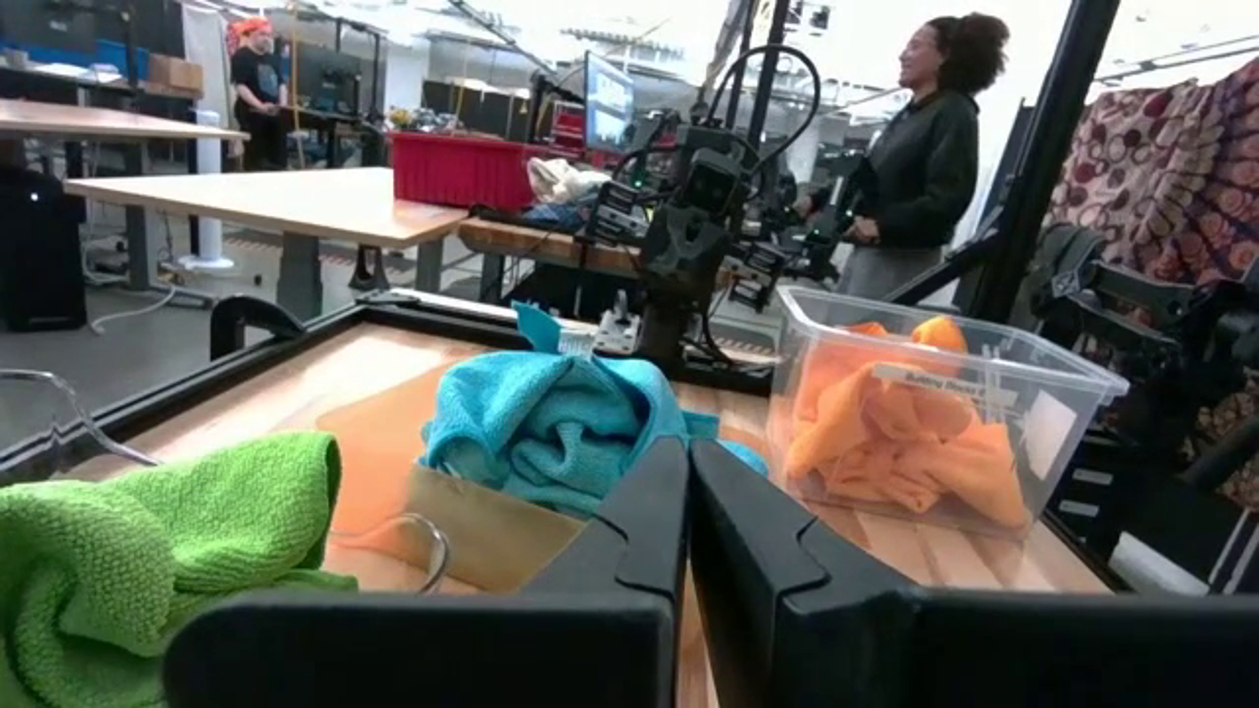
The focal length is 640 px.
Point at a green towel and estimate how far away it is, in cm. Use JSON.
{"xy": [128, 549], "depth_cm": 16.4}
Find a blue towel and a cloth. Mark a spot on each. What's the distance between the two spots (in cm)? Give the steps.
Blue towel: at (547, 421), depth ≈ 35.1 cm
Cloth: at (898, 445), depth ≈ 51.9 cm
Difference in the image plane ≈ 26.6 cm
Depth difference = 51.9 - 35.1 = 16.8 cm
Distance = √(difference in the image plane² + depth difference²) = √(26.6² + 16.8²) = 31.5 cm
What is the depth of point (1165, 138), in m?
2.566
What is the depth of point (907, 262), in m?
2.067
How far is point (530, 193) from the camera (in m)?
2.023
